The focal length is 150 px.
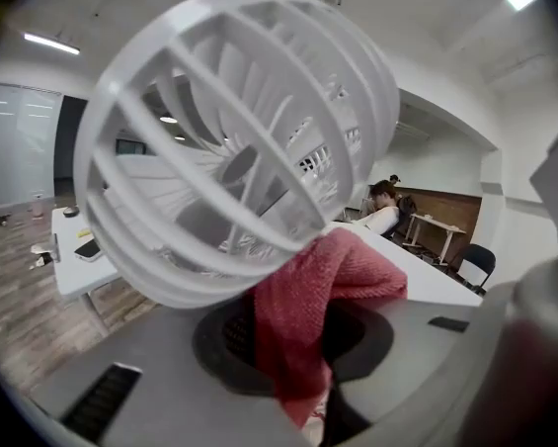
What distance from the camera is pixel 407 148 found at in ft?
10.003

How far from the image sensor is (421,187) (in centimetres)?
267.7

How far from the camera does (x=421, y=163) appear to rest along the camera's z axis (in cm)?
260.7

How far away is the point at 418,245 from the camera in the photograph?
104.91 inches

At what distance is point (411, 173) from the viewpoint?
118.23 inches

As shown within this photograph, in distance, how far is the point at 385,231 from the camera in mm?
1035

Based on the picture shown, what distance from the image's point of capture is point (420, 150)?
8.477 feet
